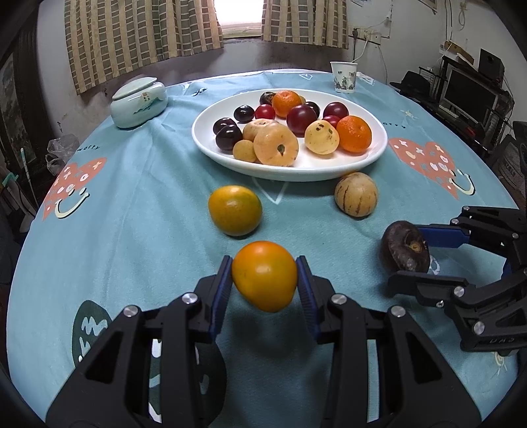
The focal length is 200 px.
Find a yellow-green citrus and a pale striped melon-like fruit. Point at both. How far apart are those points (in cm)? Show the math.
Yellow-green citrus: at (235, 210), depth ~ 14.4 cm
Pale striped melon-like fruit: at (356, 194), depth ~ 15.5 cm
Offset in the image plane ~ 9.8 cm
Depth offset = 15.5 - 14.4 = 1.1 cm
Straight-line distance = sqrt(offset in the image plane**2 + depth offset**2) = sqrt(9.8**2 + 1.1**2) = 9.9 cm
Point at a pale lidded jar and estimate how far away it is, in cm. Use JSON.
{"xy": [138, 102], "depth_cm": 30.0}
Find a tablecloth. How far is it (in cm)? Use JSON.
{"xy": [132, 211], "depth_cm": 17.7}
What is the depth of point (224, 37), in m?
0.744
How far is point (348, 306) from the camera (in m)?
0.071
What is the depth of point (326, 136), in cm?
19.6
